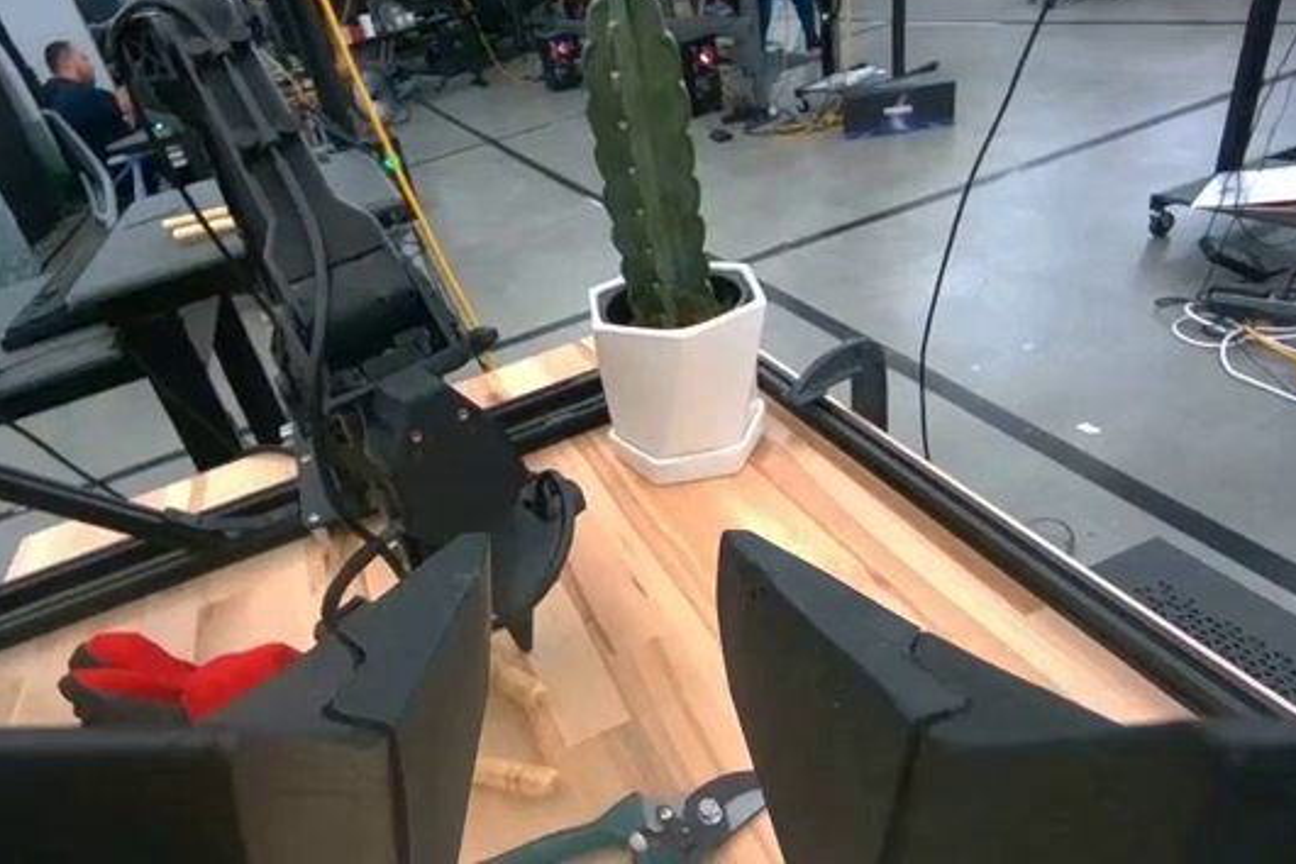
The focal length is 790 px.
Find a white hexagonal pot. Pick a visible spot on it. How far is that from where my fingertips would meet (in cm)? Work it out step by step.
Where the fingertips would meet: at (612, 563), depth ≈ 10.9 cm
White hexagonal pot: at (684, 408), depth ≈ 59.9 cm
Forward = object depth - fingertip depth = 59.9 - 10.9 = 49.0 cm
Right of the fingertips ≈ 10.2 cm
Down from the fingertips ≈ -3.3 cm
Total distance = √(forward² + right² + down²) = √(49.0² + 10.2² + (-3.3)²) = 50.2 cm
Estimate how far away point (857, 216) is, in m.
3.298
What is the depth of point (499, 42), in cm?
660.8
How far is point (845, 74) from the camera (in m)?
4.592
